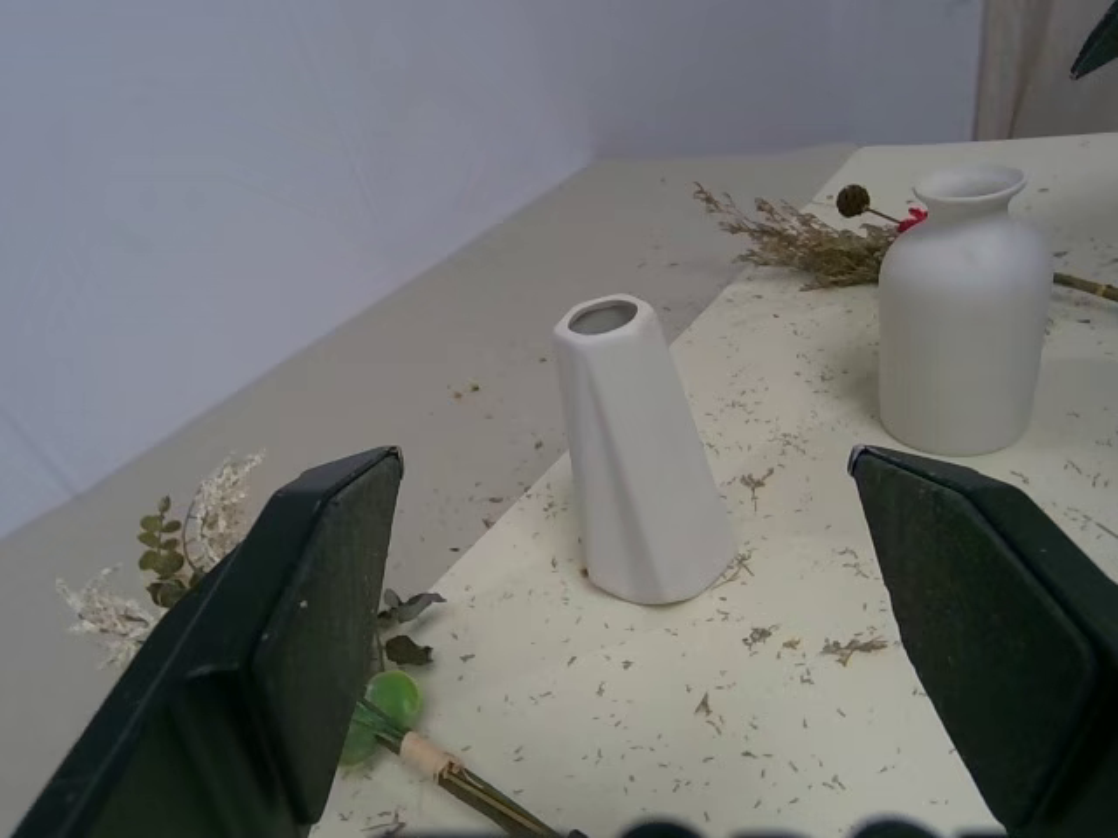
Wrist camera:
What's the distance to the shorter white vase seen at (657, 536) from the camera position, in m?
0.301
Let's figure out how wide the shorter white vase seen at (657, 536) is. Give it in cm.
5.5
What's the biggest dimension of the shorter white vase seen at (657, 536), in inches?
5.6
